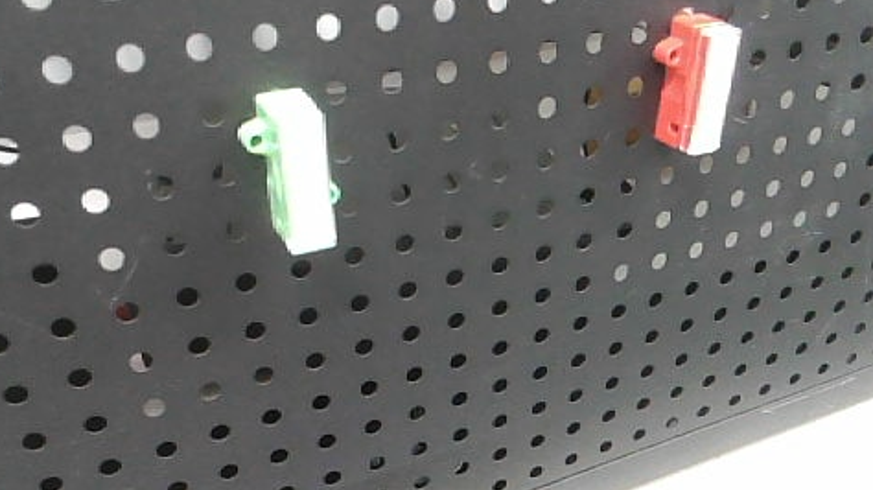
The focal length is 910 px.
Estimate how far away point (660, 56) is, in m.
0.27
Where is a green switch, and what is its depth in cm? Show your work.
Position in the image: (297, 166)
Endpoints: (274, 89), (306, 254)
Apparent span = √((306 − 274)² + (254 − 89)²) = 168 px
Physical span ≈ 4.1 cm
Depth = focal length × physical span / apparent span = 910 × 4.1 / 168 = 22.2 cm
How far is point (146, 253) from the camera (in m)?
0.23
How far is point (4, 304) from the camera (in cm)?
22.4
